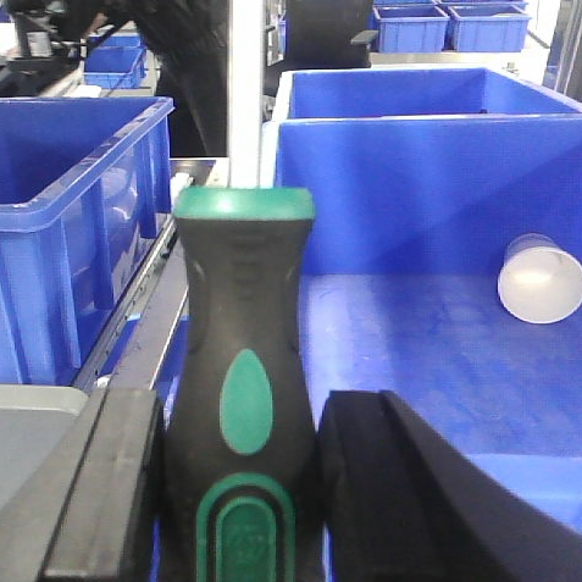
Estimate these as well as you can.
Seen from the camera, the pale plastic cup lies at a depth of 0.558m.
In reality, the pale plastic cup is 0.080m wide.
